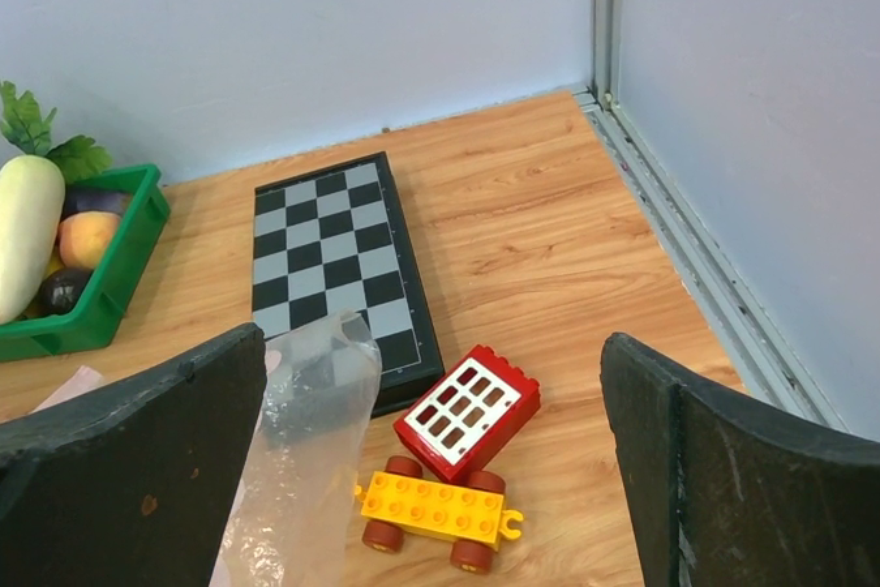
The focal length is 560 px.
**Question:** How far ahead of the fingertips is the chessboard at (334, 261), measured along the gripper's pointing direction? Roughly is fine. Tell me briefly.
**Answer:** Roughly 11 inches.

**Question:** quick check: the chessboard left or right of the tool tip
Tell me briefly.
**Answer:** Left!

